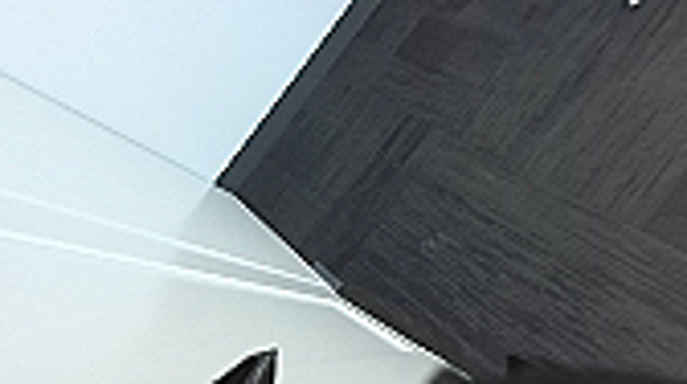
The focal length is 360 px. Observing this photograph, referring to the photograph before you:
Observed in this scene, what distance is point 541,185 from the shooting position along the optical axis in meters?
0.870

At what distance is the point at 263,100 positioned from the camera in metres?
1.283

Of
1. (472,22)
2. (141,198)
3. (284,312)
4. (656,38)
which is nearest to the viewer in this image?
(284,312)

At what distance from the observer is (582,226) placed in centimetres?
80.2

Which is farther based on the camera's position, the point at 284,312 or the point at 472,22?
the point at 472,22

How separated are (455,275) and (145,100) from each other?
0.999m

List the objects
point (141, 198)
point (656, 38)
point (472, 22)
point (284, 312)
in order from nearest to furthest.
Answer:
point (284, 312), point (141, 198), point (656, 38), point (472, 22)

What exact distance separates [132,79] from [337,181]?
0.658 metres

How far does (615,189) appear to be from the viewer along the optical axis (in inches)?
31.49

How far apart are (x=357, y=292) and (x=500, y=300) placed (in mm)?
355

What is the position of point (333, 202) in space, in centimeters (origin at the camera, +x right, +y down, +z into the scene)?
(-0.1, 2.2, 110.5)

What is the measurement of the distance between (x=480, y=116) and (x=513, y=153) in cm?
14.6

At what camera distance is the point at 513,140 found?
0.937 meters

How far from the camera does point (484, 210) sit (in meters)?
0.906

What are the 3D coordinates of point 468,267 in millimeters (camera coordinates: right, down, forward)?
(330, 178, 876)

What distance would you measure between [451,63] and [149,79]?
908 millimetres

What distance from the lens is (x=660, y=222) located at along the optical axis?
0.746 m

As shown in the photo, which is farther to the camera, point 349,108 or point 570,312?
point 349,108

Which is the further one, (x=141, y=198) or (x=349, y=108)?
(x=349, y=108)

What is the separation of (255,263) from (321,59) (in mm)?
881

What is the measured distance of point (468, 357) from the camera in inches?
31.86

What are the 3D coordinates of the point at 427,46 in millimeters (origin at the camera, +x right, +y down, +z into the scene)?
(306, -486, 1167)

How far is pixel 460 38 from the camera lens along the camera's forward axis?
3.697 feet
